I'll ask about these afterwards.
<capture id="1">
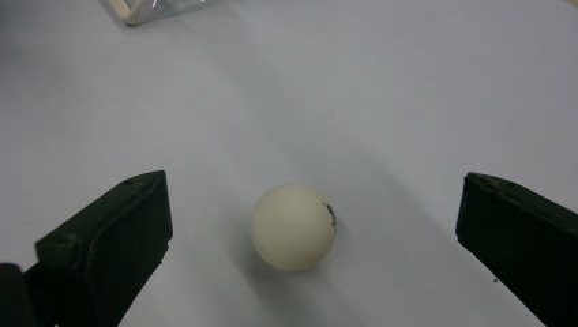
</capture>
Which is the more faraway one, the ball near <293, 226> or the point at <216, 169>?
the point at <216, 169>
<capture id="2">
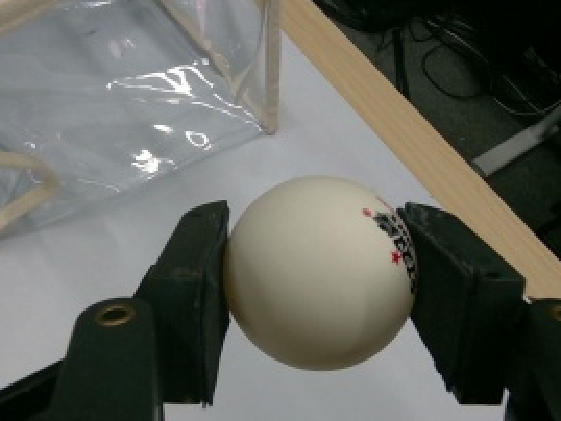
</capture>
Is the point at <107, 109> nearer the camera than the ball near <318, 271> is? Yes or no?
no
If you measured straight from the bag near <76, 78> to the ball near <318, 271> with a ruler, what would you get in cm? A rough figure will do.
about 37 cm
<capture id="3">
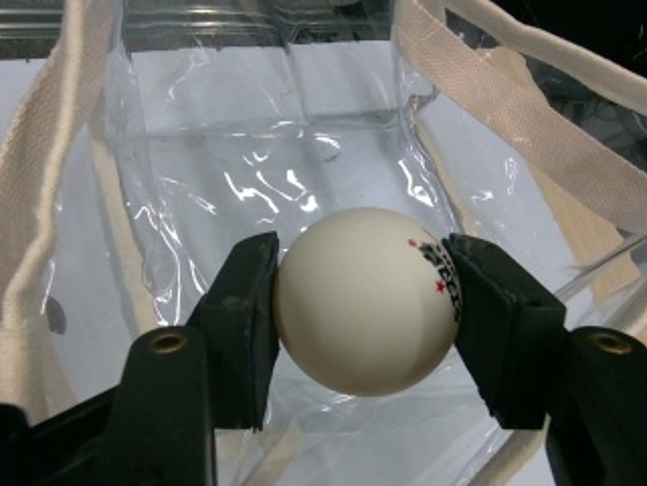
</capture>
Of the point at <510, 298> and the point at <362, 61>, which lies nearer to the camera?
the point at <510, 298>
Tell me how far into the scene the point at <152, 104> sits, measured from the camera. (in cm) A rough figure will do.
about 30 cm
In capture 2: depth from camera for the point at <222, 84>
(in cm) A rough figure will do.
about 42 cm
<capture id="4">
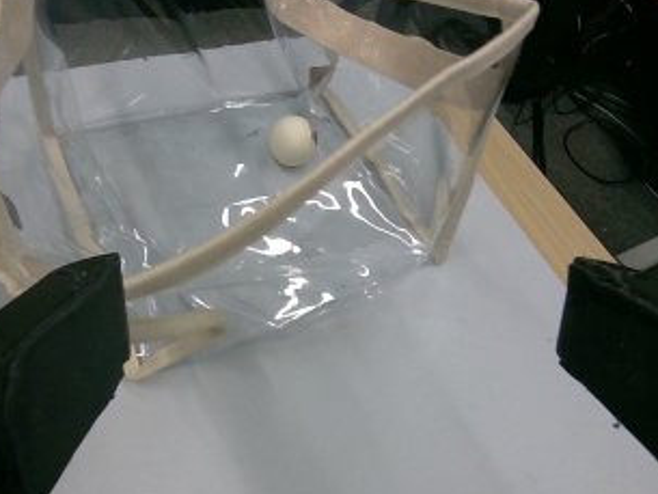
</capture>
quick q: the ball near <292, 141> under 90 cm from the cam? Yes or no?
yes
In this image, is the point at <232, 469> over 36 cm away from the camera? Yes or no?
no
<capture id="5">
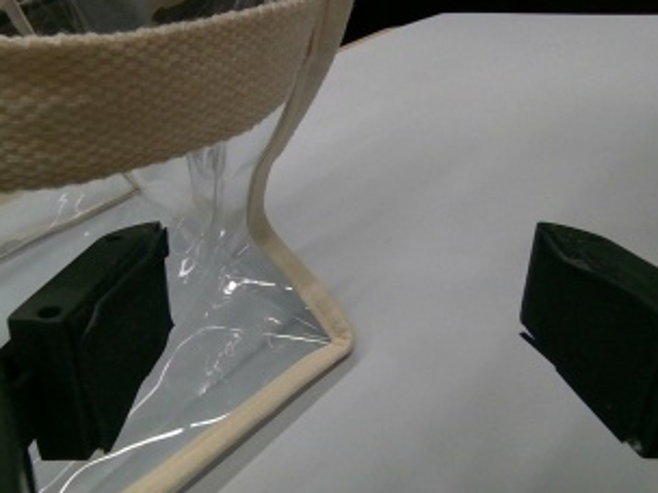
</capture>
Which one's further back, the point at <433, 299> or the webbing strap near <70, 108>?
the point at <433, 299>
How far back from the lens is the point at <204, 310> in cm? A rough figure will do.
about 23 cm
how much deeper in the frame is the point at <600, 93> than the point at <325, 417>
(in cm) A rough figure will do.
about 20 cm
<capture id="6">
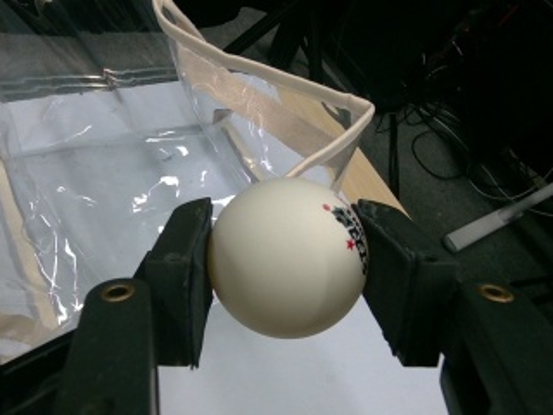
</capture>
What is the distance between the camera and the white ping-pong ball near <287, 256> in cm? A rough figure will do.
about 8 cm
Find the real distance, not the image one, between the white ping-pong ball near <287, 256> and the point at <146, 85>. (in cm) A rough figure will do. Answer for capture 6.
about 42 cm
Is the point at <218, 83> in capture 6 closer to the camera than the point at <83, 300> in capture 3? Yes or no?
no
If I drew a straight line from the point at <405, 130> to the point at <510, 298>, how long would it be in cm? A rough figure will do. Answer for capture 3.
about 31 cm
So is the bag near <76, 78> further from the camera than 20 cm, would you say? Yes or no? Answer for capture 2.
yes
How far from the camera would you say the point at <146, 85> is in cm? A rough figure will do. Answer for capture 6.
about 44 cm
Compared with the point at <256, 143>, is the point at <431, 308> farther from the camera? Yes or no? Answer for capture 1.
no
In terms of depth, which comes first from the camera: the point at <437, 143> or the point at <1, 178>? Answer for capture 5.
the point at <1, 178>
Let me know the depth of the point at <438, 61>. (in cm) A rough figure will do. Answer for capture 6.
about 171 cm
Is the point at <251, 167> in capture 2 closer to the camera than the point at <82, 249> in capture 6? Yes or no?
no
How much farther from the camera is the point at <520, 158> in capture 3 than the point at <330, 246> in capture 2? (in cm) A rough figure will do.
31 cm
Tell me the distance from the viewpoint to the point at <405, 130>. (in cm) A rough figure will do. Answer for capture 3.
about 36 cm
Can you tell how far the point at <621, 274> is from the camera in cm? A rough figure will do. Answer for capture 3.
about 39 cm
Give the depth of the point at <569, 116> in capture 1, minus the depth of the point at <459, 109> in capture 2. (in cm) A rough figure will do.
-133 cm
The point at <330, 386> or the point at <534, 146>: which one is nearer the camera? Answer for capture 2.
the point at <330, 386>
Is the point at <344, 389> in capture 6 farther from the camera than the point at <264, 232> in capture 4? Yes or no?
yes
